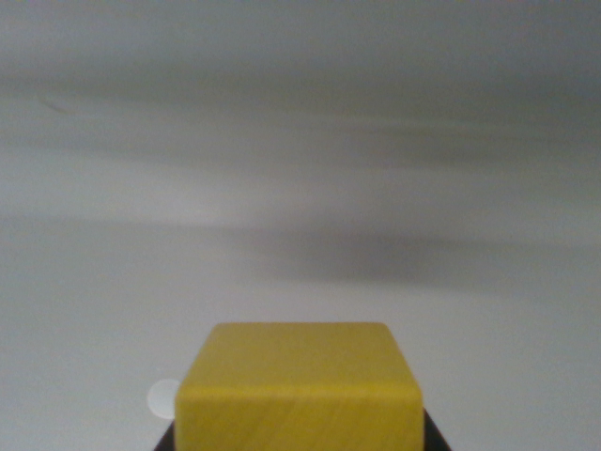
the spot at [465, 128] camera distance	20.2 centimetres
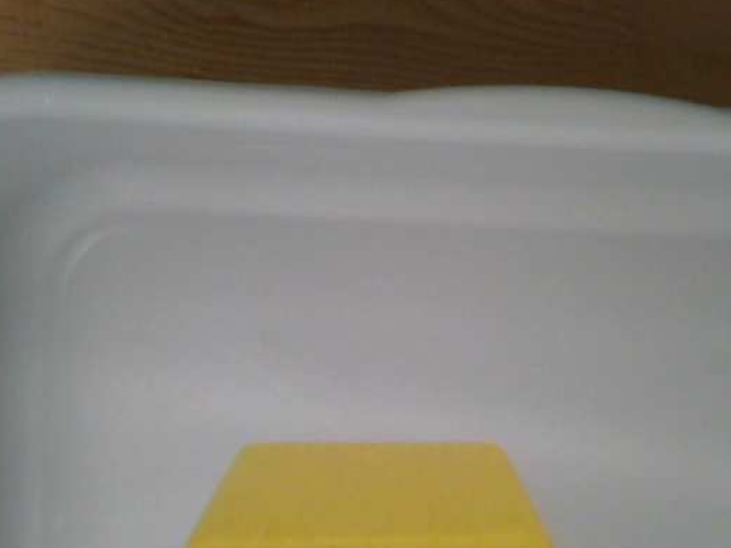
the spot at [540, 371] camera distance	47.2 centimetres
